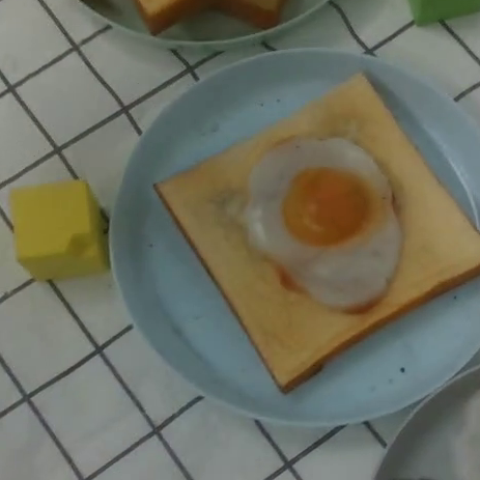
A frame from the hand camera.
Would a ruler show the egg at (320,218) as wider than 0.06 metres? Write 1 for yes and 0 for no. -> 1
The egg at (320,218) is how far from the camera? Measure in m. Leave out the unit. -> 0.430
